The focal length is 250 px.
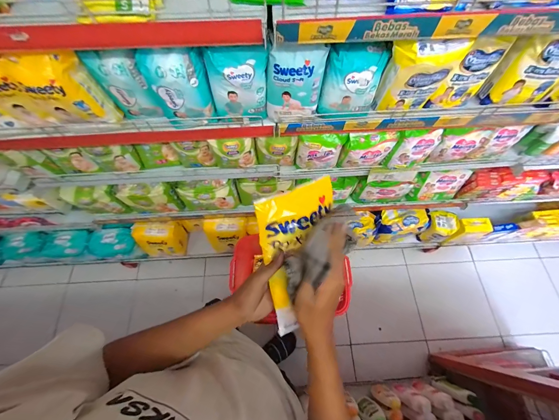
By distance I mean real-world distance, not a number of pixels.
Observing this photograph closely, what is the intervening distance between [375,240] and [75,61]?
1.30m

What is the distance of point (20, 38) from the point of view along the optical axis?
449mm

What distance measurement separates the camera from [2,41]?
1.489 feet

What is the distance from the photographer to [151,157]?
2.756 feet

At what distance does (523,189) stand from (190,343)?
4.553ft

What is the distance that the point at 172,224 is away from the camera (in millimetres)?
1192

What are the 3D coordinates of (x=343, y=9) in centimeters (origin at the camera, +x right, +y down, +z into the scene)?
(11.2, -34.9, 43.7)

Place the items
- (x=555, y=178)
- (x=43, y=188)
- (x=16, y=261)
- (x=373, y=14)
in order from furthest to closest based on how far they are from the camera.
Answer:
(x=16, y=261)
(x=555, y=178)
(x=43, y=188)
(x=373, y=14)

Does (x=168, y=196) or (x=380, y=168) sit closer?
(x=380, y=168)

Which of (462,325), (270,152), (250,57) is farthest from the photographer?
(462,325)

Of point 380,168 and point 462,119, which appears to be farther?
point 380,168

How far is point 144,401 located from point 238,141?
603 mm

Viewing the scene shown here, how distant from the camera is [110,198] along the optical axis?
0.99 metres

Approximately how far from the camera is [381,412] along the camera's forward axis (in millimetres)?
923

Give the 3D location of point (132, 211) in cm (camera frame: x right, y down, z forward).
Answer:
(-64.8, 0.6, 111.1)

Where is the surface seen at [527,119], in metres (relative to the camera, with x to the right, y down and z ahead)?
(0.674, -0.246, 0.685)

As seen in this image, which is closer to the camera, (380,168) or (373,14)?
(373,14)

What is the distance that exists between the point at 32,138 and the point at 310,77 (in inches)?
29.52

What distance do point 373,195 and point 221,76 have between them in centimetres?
78.9

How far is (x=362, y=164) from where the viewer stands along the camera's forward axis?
32.44 inches

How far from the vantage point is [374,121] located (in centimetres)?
67.0

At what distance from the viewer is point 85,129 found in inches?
25.62

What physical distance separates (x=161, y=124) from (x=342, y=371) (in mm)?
1296
